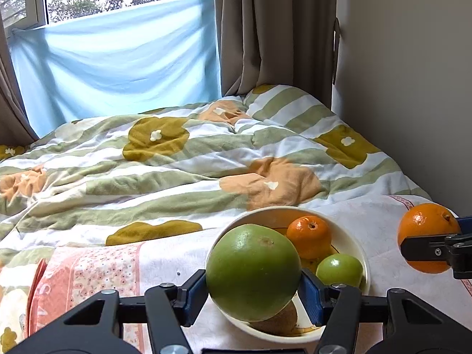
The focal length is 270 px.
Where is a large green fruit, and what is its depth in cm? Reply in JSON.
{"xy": [252, 268], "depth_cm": 11.9}
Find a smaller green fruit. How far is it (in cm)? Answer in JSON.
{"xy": [336, 268], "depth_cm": 27.9}
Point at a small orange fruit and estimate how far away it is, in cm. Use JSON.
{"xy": [426, 218], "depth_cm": 17.2}
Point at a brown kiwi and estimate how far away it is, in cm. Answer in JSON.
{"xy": [280, 325], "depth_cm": 24.9}
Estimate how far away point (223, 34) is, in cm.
101.1
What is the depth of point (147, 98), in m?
1.275
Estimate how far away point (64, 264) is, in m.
0.332
